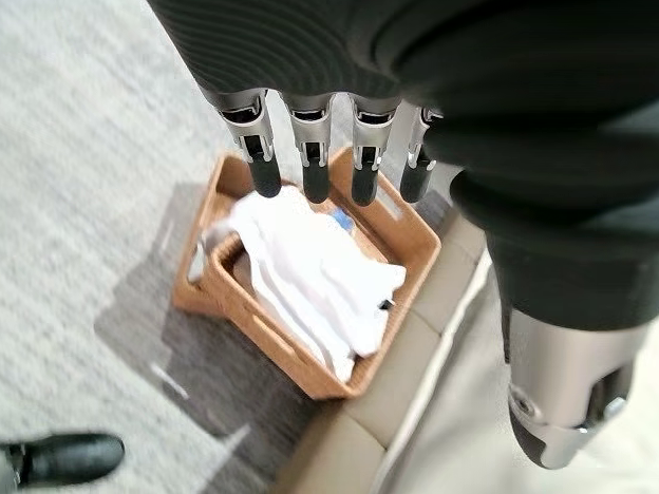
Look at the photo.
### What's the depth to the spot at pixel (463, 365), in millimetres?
479

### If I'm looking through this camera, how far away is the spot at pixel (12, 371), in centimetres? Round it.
42

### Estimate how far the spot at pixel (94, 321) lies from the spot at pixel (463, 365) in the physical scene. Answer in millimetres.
560

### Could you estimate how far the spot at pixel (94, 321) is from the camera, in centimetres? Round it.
49

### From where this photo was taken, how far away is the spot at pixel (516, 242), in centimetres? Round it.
6

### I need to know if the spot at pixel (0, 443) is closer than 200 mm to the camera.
No.

